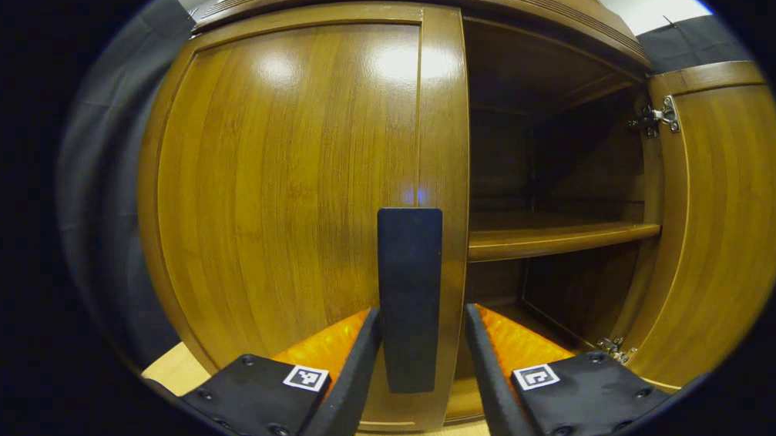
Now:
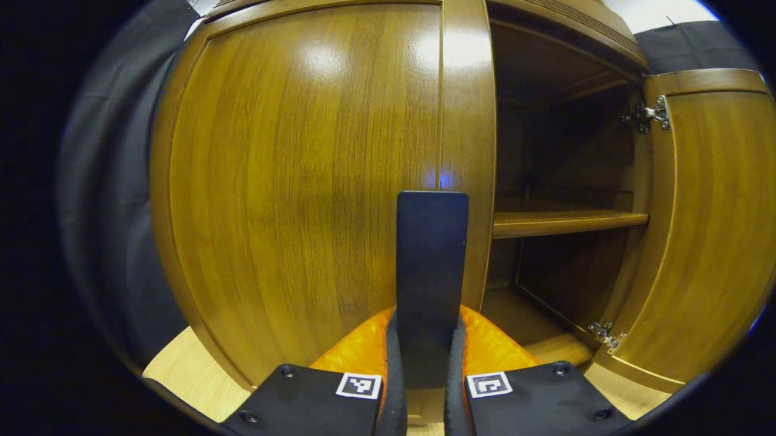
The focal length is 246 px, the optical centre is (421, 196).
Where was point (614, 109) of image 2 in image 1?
[620, 114]
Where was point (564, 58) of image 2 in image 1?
[565, 60]
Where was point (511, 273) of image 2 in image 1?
[517, 290]
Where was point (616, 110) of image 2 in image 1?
[623, 115]
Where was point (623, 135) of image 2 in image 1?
[631, 140]
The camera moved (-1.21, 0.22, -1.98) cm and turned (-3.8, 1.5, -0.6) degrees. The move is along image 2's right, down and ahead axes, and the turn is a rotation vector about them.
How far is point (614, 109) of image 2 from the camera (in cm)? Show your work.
Same point in image 1: (620, 114)
Lens distortion: too large to triangulate
Depth ≈ 28.8 cm
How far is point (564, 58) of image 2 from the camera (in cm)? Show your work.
Same point in image 1: (565, 60)
Lens distortion: too large to triangulate
Depth ≈ 23.5 cm
